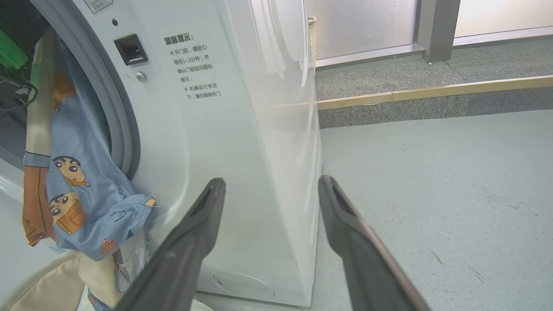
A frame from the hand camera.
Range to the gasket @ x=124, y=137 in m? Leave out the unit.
0.25
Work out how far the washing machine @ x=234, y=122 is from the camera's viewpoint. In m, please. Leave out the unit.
0.20
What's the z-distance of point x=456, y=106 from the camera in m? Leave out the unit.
0.82
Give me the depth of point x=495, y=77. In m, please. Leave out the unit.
0.76
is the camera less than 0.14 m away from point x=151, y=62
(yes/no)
no
